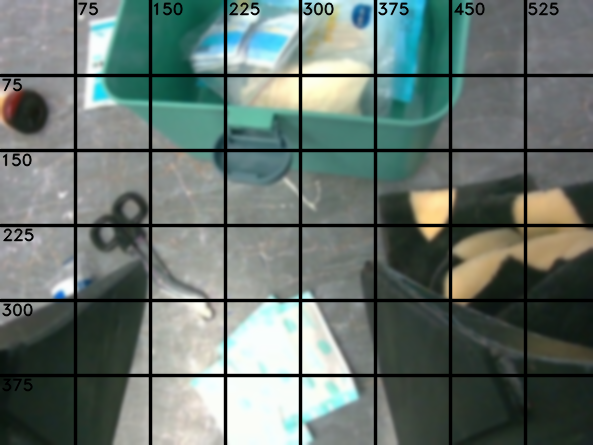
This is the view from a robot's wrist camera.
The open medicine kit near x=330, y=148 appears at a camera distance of 0.268 m.
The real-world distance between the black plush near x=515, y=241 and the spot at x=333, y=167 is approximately 0.130 m.
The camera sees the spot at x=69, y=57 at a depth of 0.412 m.
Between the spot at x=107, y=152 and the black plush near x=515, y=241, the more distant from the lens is the spot at x=107, y=152.
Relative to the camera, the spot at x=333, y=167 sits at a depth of 0.311 m.
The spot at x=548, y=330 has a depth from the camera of 0.176 m.
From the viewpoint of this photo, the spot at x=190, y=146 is 0.322 m away.
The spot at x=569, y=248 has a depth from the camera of 0.213 m.
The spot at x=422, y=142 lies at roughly 0.242 m from the camera.
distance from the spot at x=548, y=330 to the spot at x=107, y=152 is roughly 0.376 m
